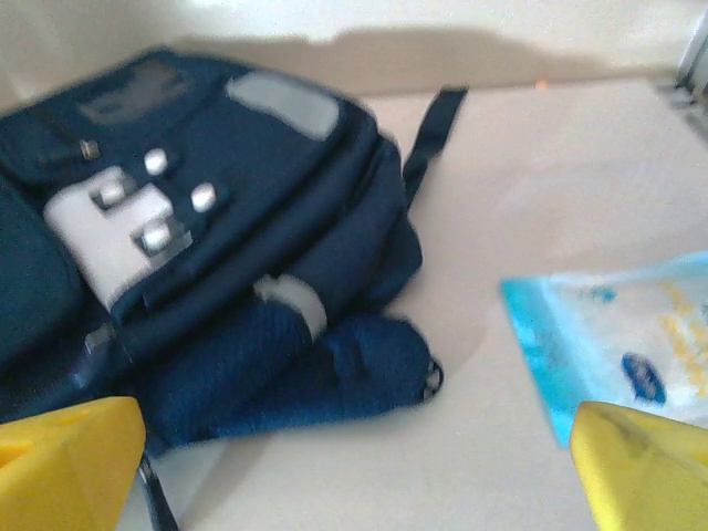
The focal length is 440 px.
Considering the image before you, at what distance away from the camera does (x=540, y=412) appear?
202 mm

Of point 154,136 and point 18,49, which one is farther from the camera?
point 18,49

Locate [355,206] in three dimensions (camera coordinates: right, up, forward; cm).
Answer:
(0.2, 3.2, 23.6)

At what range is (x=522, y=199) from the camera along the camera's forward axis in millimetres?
301

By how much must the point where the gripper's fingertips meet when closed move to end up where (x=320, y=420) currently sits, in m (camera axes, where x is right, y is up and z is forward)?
(-0.015, -0.035, 0.098)

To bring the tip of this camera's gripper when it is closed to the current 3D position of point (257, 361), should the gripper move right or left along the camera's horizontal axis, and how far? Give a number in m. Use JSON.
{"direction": "left", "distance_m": 0.041}

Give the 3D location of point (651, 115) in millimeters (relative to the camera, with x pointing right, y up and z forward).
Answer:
(247, 124, 355)

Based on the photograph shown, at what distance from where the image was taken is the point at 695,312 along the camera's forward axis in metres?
0.22

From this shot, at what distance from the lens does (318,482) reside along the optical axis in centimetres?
19.2

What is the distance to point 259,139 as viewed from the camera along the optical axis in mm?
271

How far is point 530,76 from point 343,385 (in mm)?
383

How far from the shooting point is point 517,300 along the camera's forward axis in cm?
24.4

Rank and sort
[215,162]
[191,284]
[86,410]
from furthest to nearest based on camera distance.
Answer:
1. [215,162]
2. [191,284]
3. [86,410]

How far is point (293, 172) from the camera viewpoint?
24.6 centimetres

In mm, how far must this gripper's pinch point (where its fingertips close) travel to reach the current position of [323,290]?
111

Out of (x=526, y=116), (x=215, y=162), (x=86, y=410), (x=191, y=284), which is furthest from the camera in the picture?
(x=526, y=116)

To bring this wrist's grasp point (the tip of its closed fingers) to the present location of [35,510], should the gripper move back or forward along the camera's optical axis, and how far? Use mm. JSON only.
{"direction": "back", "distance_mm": 28}

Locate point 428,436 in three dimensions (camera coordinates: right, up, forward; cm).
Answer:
(3.6, -7.9, 20.0)

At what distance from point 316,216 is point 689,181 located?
263 millimetres

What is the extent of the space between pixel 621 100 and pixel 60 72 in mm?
535

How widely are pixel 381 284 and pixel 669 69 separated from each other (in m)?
0.41

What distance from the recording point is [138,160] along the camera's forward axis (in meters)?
0.28

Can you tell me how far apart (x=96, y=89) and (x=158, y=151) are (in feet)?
0.36

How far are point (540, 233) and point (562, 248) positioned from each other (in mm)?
17

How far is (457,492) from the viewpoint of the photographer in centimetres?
18.4

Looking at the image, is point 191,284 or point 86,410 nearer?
point 86,410

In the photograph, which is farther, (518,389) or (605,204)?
(605,204)
